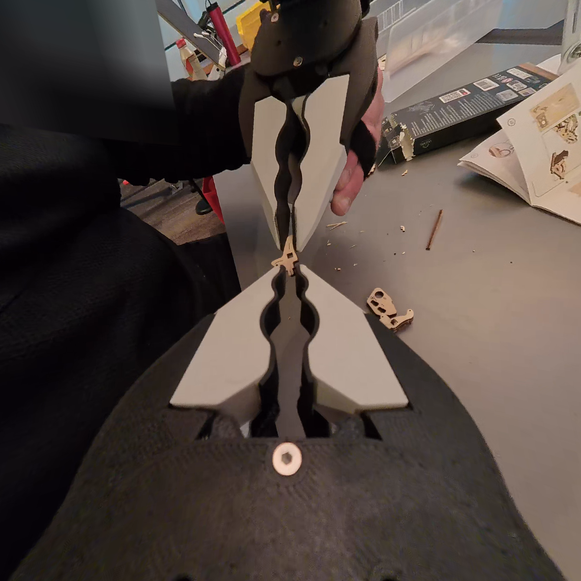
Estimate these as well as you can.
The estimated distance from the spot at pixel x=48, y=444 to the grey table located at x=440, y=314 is 28 cm.
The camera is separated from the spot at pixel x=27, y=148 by 16 cm.
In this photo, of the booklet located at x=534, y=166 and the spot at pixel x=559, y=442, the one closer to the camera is the spot at pixel x=559, y=442.
